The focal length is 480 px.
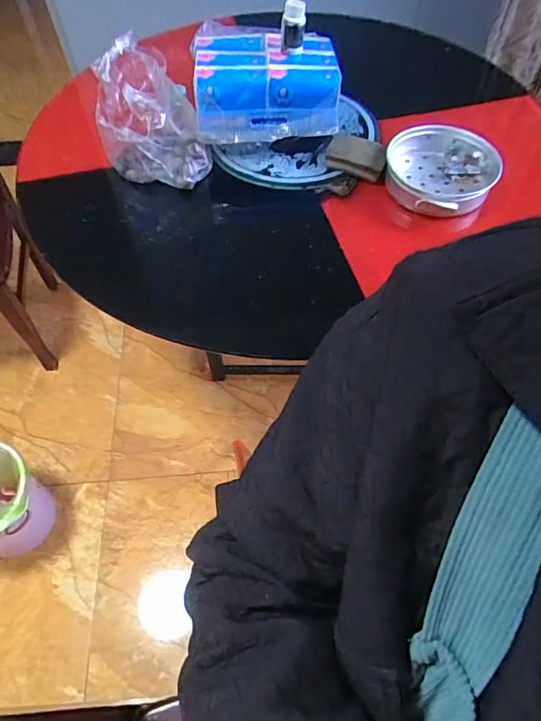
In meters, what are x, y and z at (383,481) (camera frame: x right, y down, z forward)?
(0.049, 0.052, 0.209)

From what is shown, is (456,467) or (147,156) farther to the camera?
(147,156)

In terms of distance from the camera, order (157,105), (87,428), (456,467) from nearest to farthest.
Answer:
(456,467), (157,105), (87,428)

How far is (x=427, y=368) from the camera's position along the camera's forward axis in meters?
0.205

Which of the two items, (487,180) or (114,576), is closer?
(487,180)

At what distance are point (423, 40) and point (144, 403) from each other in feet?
4.047

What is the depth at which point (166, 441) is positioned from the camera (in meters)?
1.437

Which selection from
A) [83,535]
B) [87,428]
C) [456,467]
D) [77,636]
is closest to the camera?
[456,467]

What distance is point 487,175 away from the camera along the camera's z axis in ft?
3.048

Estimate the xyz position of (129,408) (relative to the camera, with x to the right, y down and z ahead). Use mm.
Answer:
(-436, 148, 1487)

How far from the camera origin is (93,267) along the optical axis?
855 mm

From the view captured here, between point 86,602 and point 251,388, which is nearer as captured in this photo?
point 86,602

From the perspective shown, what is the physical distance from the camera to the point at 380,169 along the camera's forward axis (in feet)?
3.044

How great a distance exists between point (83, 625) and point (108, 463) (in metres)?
0.414

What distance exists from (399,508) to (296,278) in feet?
2.160

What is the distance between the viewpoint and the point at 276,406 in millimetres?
1477

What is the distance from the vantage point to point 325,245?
87.2cm

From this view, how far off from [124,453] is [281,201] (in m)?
0.853

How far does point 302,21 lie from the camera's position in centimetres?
86.2

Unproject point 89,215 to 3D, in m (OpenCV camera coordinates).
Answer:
(-0.350, -0.281, 0.934)

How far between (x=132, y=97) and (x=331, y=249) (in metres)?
0.434

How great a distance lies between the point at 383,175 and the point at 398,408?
0.833 meters

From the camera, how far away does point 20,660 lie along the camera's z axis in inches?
45.41
